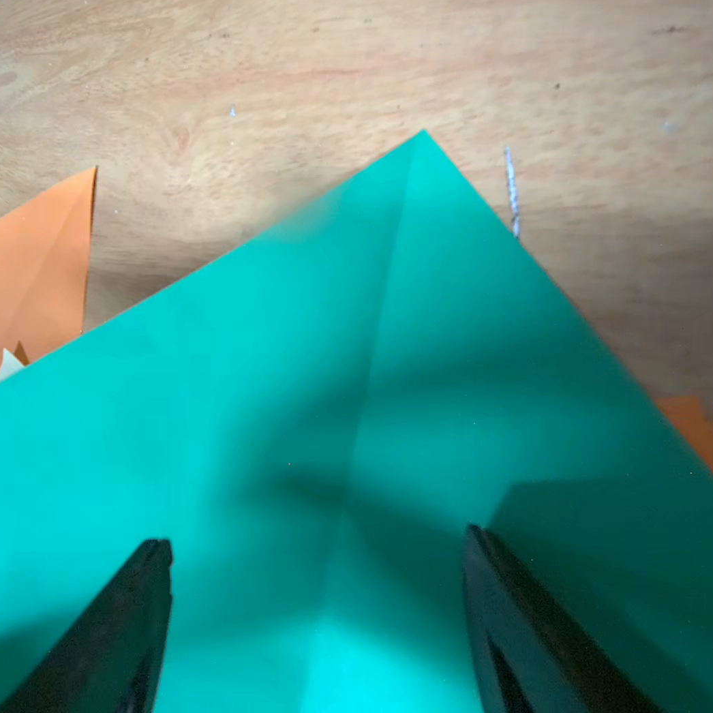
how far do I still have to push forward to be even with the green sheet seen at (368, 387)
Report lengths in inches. 1.1
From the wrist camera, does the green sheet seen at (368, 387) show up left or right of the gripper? right
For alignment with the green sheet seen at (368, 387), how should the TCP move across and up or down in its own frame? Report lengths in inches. right by 0.6, up by 0.9
